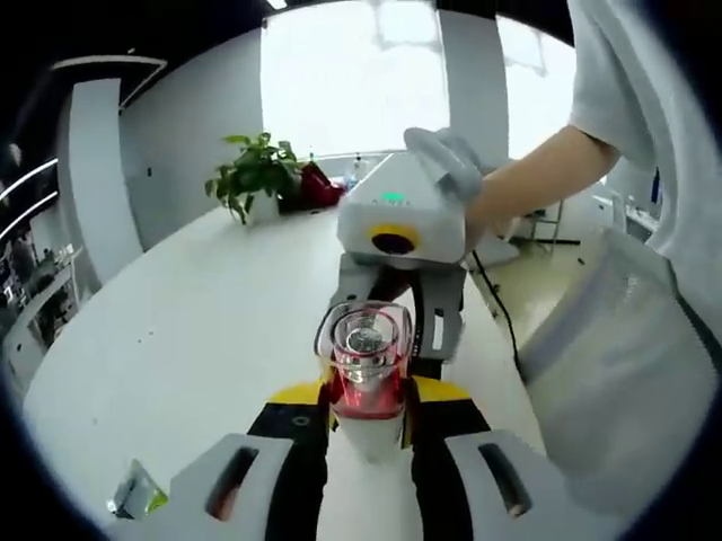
Input: Along the viewing direction, how far away is the potted plant at (257, 175)?
Output: 68.8 centimetres
Input: does the point at (414, 122) sit closer to the lens than the red skincare bottle at (364, 378) does
(yes/no)
Output: no
Input: So how far away from us is the white tabletop at (181, 338) in this picture?
Output: 30.6 centimetres
Input: closest to cam between the point at (331, 105) and the point at (252, 152)?
Output: the point at (252, 152)
Input: Do you think the point at (482, 122) or the point at (425, 267) is closer to the camera?
Output: the point at (425, 267)
Input: The point at (210, 108) closer than the point at (193, 176)? (yes/no)
Output: yes
